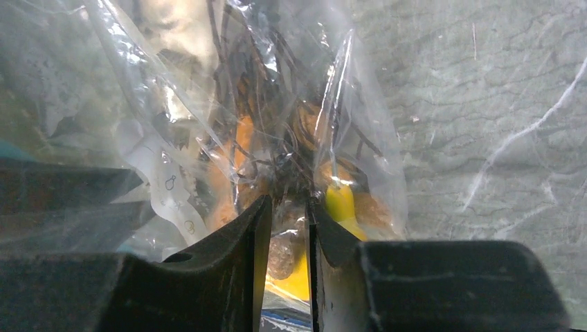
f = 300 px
Q: At what distance from the camera does the spot at (x=246, y=37) appear (m)? A rough figure will do. Leave out the unit.
A: 0.15
Q: In the actual world, the spot at (x=246, y=37) is how far from the spot at (x=121, y=66) (m)? A rough figure will do. Leave out the unit.
A: 0.11
Q: Camera-to-spot at (x=143, y=232) range (m)? A rough figure will do. Leave out the unit.
A: 0.20
Q: In terms of depth, which comes first from the camera: the spot at (x=444, y=145) or the spot at (x=125, y=56)?
A: spot at (x=444, y=145)
Q: Estimate how far from the lens the spot at (x=338, y=69) is. Measure in m. A rough figure will do. Leave out the unit.
A: 0.14
Q: Depth reading at the spot at (x=136, y=236) (m)? A rough figure will do. Leave out the unit.
A: 0.20
Q: Let me know the depth of the spot at (x=121, y=66). Measure in m. A rough figure will do. Leave out the unit.
A: 0.20
